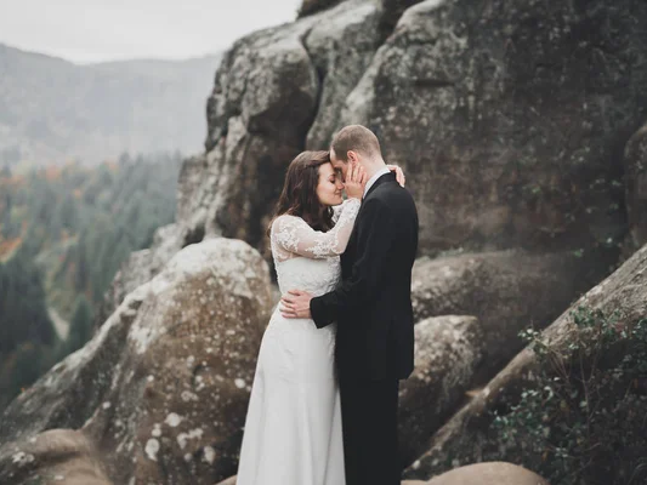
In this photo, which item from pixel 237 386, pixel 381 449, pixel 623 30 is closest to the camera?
pixel 381 449

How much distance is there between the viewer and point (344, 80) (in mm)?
9628

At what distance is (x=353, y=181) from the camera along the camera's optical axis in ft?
14.8

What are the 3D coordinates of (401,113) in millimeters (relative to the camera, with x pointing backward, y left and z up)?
(-8366, -1129, 1878)

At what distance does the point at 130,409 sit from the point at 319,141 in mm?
5051

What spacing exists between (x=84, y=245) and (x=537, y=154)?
150 feet

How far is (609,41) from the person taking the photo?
787 centimetres

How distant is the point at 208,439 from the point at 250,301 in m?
1.48

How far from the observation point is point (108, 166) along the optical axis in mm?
76207

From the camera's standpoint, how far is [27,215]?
61.0 m

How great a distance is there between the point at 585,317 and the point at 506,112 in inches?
169

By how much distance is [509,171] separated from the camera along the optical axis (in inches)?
325

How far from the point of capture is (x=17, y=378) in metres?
24.9

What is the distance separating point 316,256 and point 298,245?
0.52 feet

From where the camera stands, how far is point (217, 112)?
11950mm

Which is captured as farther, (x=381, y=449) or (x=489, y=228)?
(x=489, y=228)

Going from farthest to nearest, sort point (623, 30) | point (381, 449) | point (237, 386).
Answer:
point (623, 30)
point (237, 386)
point (381, 449)

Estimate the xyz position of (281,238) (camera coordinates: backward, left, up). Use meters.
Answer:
(-4.42, 0.32, 0.03)

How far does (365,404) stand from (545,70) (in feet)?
19.4

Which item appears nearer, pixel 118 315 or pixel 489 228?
pixel 118 315

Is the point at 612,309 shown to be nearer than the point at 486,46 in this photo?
Yes

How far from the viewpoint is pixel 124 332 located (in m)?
6.78

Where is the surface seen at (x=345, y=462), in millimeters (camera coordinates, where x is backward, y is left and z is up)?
(-4502, -171, -1718)
